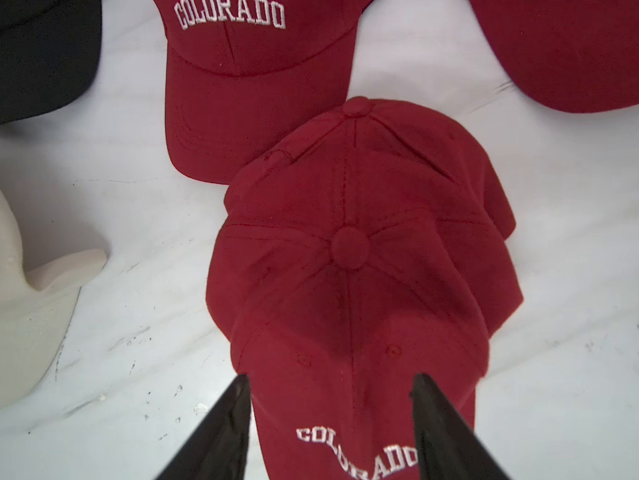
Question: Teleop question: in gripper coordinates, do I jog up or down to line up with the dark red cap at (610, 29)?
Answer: Up.

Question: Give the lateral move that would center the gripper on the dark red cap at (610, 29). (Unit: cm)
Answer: Right 17.9 cm.

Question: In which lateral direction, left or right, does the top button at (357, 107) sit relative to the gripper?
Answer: Right.

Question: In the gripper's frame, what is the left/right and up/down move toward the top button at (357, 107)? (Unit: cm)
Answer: Right 1.3 cm, then up 6.3 cm.

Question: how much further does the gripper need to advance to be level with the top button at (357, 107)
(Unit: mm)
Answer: 114 mm.

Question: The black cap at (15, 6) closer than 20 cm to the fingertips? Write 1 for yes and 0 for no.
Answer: 0

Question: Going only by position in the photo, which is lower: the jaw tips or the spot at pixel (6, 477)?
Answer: The spot at pixel (6, 477).

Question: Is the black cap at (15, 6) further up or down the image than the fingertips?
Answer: Up.

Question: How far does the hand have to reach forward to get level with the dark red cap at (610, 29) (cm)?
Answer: 16.8 cm.

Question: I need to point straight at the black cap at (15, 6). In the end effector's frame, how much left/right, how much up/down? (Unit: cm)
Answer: Left 27.2 cm, then up 12.0 cm.

